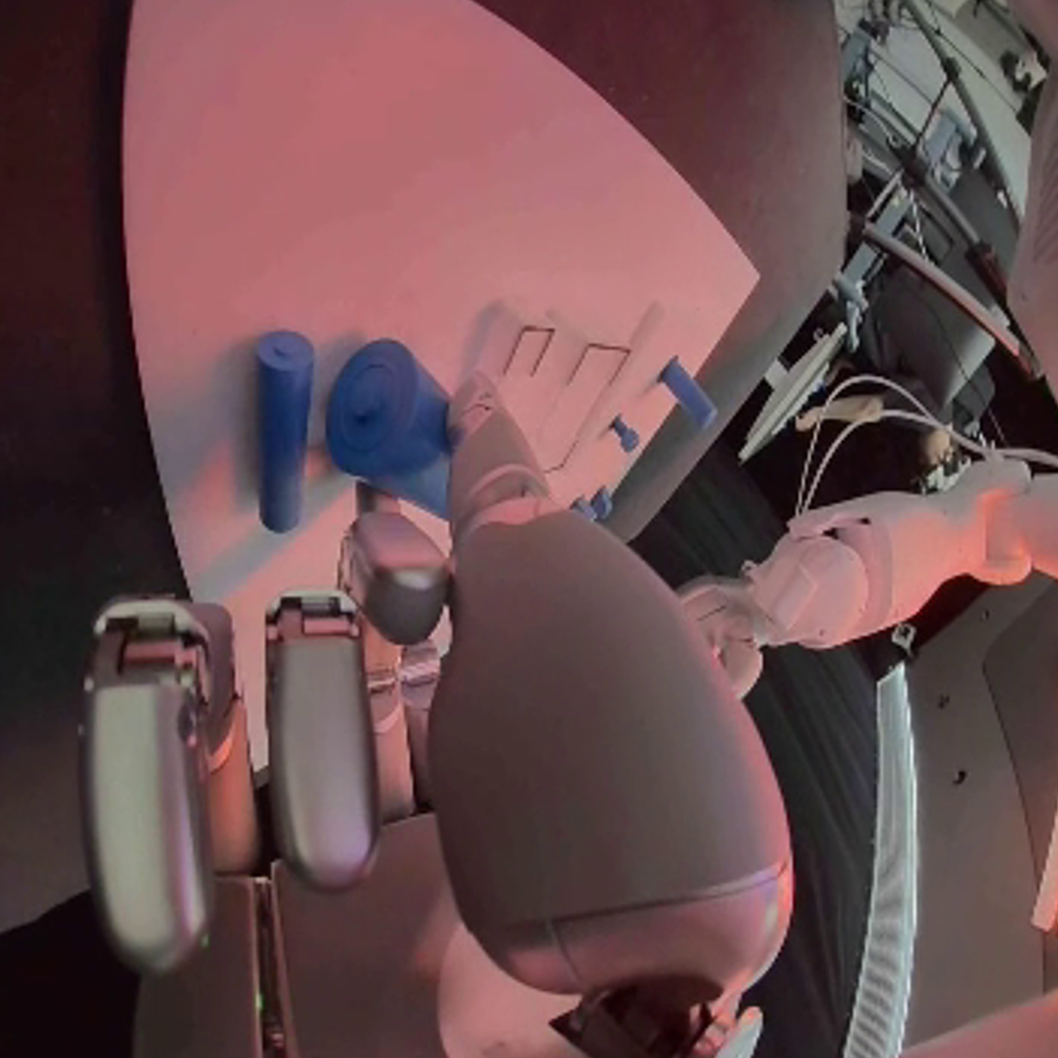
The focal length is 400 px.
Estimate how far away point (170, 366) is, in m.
0.072
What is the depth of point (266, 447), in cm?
9.3
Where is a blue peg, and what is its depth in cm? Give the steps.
Position in the image: (281, 432)
Edge pixels: (284, 333), (284, 532)
Size in pixels = 532 − 333 = 199 px
Real size ≈ 4.9 cm
Depth = focal length × real size ÷ size in pixels = 400 × 4.9 ÷ 199 = 9.8 cm
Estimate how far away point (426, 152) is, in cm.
7.7
